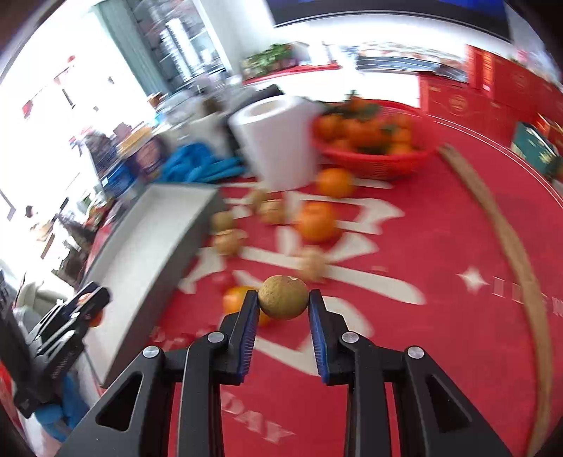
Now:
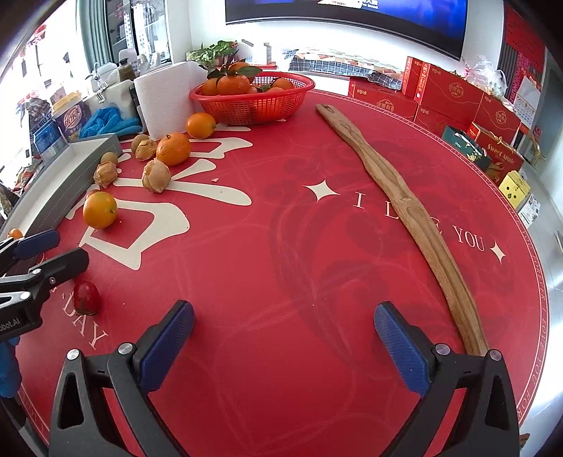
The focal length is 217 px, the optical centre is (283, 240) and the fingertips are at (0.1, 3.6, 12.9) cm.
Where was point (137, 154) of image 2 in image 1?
[262, 217]
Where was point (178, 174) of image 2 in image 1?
[330, 254]
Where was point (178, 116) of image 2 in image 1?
[300, 166]
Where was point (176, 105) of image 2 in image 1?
[295, 153]
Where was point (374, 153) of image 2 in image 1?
[504, 220]
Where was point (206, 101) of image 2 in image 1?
[342, 156]
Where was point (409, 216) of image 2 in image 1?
[531, 303]
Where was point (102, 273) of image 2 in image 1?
[272, 377]
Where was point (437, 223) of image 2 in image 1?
[545, 298]
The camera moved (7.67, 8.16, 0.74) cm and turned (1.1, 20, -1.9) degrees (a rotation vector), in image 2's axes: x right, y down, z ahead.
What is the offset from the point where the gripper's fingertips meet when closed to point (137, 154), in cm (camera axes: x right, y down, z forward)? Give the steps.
Match in image 1: (262, 217)
Lens distortion: too large to triangulate
Depth ≈ 20.0 cm
Right of the camera ≈ -17.5 cm
Down from the camera ≈ -10.3 cm
Offset = (right, down, depth) - fingertips = (-17.5, -10.3, 20.0) - (0.1, 3.6, 12.9) = (-17.6, -13.9, 7.1) cm
Between the fingers? no
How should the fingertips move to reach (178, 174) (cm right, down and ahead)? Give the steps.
Match in image 1: (330, 254)
Lens distortion: too large to triangulate
Depth ≈ 18.8 cm
Right of the camera ≈ -10.3 cm
Down from the camera ≈ -6.4 cm
Offset = (right, down, depth) - fingertips = (-10.3, -6.4, 18.8) - (0.1, 3.6, 12.9) = (-10.4, -10.0, 5.9) cm
Between the fingers? no
